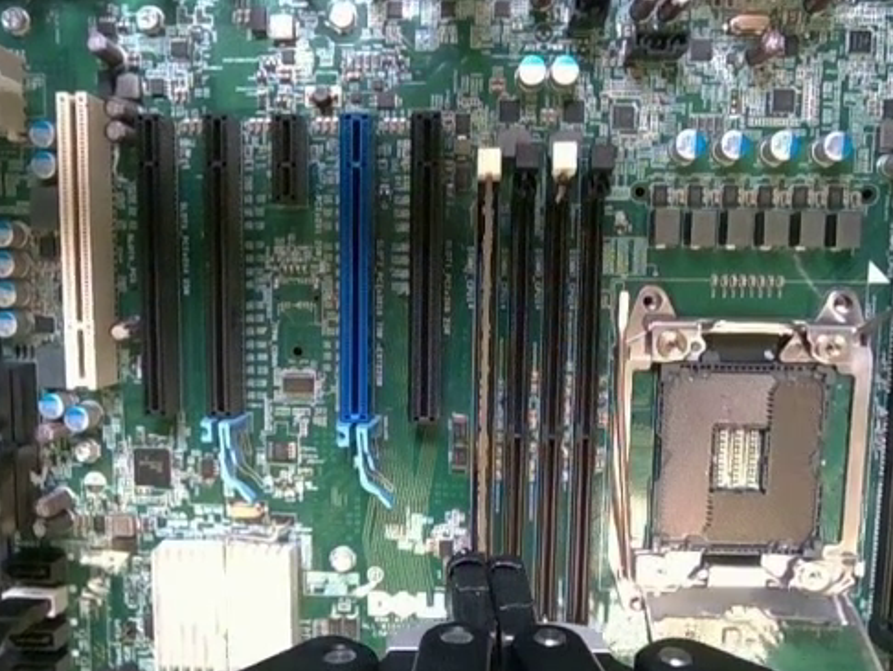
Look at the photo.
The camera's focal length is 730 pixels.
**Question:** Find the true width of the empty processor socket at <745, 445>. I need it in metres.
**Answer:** Approximately 0.048 m

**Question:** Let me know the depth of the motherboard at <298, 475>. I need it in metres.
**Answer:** Approximately 0.227 m

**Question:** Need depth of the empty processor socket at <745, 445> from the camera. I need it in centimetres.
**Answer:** Approximately 21.7 cm

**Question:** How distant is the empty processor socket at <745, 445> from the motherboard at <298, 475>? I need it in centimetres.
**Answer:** Approximately 13.7 cm

